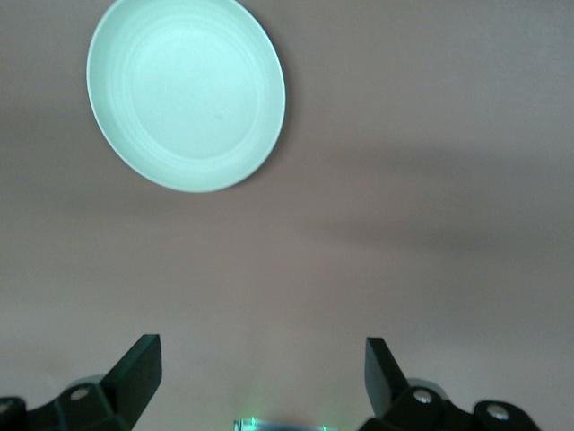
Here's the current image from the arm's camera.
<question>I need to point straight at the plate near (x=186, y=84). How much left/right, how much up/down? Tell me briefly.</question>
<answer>10.6cm left and 18.4cm up, then it's aligned.</answer>
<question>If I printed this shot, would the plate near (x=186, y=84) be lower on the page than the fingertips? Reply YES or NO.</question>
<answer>NO.</answer>
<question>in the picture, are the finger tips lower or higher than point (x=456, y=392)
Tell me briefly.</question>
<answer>The finger tips are higher in the picture.</answer>
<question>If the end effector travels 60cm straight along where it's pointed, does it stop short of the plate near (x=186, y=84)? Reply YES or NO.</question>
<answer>NO</answer>
